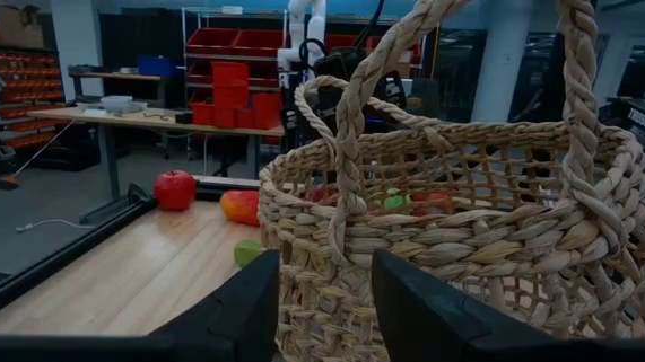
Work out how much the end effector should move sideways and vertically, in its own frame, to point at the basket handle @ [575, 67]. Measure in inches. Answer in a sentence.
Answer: In the gripper's frame, pointing the fingers straight at the basket handle @ [575, 67] calls for a shift of 4.7in right and 2.3in up.
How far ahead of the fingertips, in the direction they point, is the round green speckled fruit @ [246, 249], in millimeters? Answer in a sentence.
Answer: The forward distance from the fingertips along the tool axis to the round green speckled fruit @ [246, 249] is 366mm.
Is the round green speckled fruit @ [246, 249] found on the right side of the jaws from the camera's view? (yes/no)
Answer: no
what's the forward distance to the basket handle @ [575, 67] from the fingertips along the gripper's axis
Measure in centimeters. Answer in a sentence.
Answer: In the pointing direction, the distance still to close between the jaws and the basket handle @ [575, 67] is 8.5cm.
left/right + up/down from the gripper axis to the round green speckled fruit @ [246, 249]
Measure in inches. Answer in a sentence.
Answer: The sideways and vertical offset from the gripper's axis to the round green speckled fruit @ [246, 249] is 3.3in left and 7.0in down.
